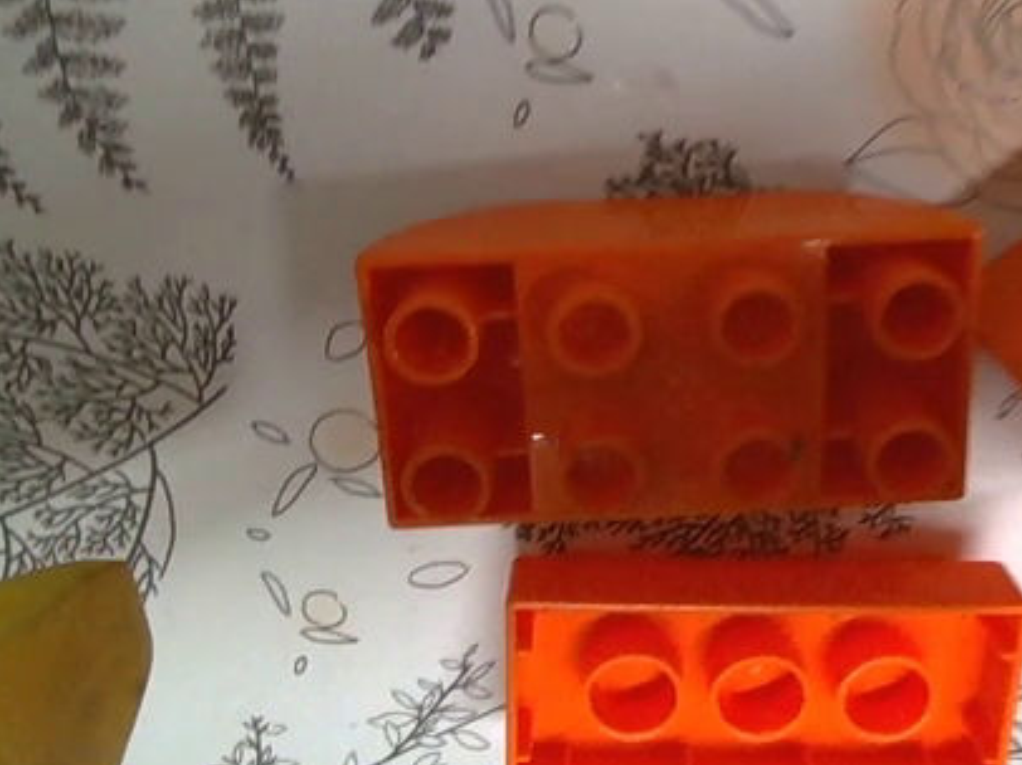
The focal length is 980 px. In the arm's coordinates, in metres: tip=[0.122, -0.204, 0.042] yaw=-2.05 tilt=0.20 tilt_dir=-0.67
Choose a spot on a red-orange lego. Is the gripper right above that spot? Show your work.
Red-orange lego: at (703, 353)
Spot straight below the gripper: (621, 538)
Gap right in the picture ~ 0.009 m
Gap up in the picture ~ 0.020 m
Picture right, in the arm's axes = (cos(yaw), sin(yaw)) = (cos(-2.05), sin(-2.05)) = (-0.461, -0.887)
Picture up, in the arm's axes = (-sin(yaw), cos(yaw)) = (0.887, -0.461)
Move = gap right * picture right + gap up * picture up = 0.009 * (-0.461, -0.887) + 0.020 * (0.887, -0.461) = (0.014, -0.017) m
New position = tip + move = (0.122, -0.204) + (0.014, -0.017) = (0.136, -0.221) m
Length of the move = sqrt(0.014**2 + (-0.017)**2) = 0.022 m
Lined up (within 0.02 m)? 0.022 >= 0.02, so no
